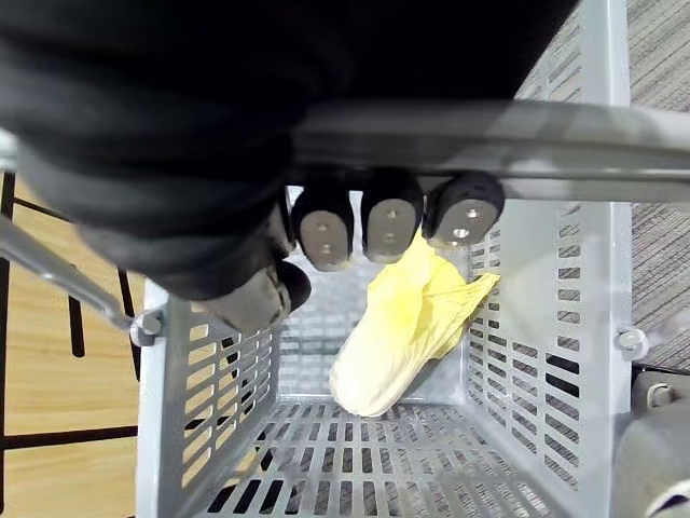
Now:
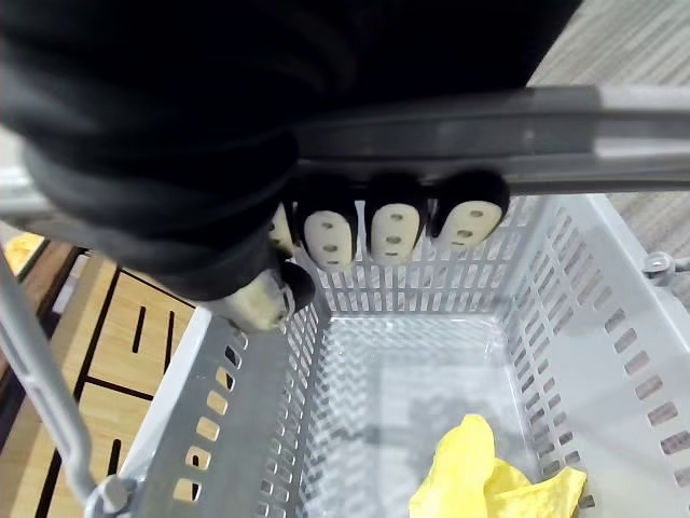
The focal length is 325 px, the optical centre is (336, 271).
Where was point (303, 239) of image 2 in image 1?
on the gripper
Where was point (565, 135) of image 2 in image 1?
moved
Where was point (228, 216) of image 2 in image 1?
on the gripper
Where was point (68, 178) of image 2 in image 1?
on the gripper
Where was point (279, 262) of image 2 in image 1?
on the gripper
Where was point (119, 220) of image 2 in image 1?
on the gripper
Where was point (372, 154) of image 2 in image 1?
on the gripper
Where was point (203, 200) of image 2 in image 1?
on the gripper
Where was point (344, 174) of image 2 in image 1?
on the gripper
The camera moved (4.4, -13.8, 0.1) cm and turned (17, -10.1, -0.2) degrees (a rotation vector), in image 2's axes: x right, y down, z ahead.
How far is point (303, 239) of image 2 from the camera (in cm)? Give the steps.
Match in image 1: it moves with the camera, so can't triangulate
Depth ≈ 9.3 cm
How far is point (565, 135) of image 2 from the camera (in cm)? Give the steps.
Match in image 1: it moved, so can't triangulate
Depth ≈ 7.2 cm
